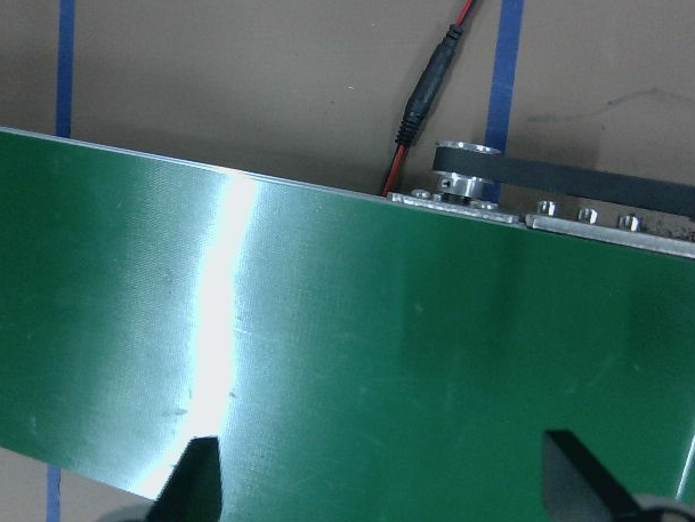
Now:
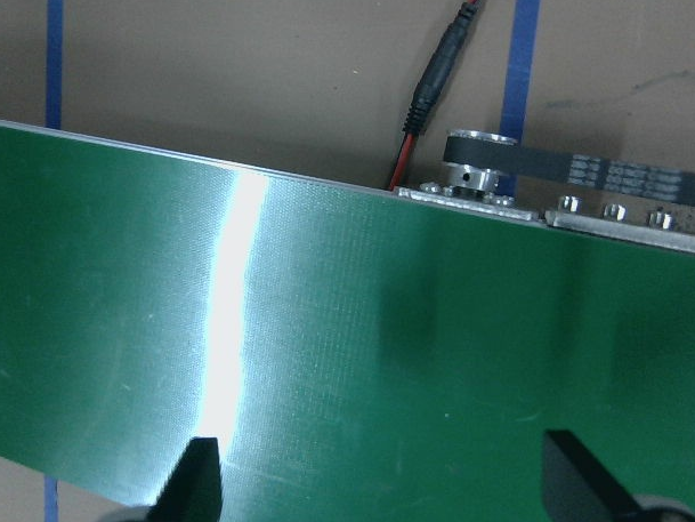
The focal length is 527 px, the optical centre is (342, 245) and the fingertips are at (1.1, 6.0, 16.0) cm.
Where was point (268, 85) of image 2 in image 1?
[267, 98]
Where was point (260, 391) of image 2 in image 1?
[253, 388]
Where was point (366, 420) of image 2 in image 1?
[358, 416]
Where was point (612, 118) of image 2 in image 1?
[587, 131]
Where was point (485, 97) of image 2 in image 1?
[471, 111]
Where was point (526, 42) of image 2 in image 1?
[509, 62]
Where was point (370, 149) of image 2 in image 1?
[364, 158]
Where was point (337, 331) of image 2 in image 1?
[329, 329]
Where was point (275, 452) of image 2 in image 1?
[271, 451]
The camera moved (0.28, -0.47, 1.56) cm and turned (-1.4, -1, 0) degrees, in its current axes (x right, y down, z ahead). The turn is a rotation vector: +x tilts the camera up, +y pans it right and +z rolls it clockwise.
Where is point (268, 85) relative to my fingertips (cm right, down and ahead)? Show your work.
Match in image 1: (267, 98)
Lens distortion: small
Corrected for the turn = (267, 98) rotated by (1.4, 1, 0) degrees = (276, 84)
Shift in x = 276 − 268 = 8 px, too small to triangulate
Depth by eye ≈ 25.9 cm
Right of the camera = (x − centre x) × depth ÷ focal length = (268 − 342) × 25.9 ÷ 527 = -3.6 cm
Down from the camera = (y − centre y) × depth ÷ focal length = (85 − 245) × 25.9 ÷ 527 = -7.9 cm
Offset = (right, down, depth) − fingertips = (-3.6, -7.9, 25.9) − (1.1, 6.0, 16.0) = (-4.7, -13.9, 9.9) cm
Between the fingers? no
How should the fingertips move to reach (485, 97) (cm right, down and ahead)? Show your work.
Match in image 1: (471, 111)
Lens distortion: small
Corrected for the turn = (471, 111) rotated by (1.4, 1, 0) degrees = (482, 97)
Shift in x = 482 − 485 = -3 px, too small to triangulate
Depth by eye ≈ 23.5 cm
Right of the camera = (x − centre x) × depth ÷ focal length = (485 − 342) × 23.5 ÷ 527 = 6.4 cm
Down from the camera = (y − centre y) × depth ÷ focal length = (97 − 245) × 23.5 ÷ 527 = -6.6 cm
Offset = (right, down, depth) − fingertips = (6.4, -6.6, 23.5) − (1.1, 6.0, 16.0) = (5.3, -12.6, 7.5) cm
Between the fingers? no
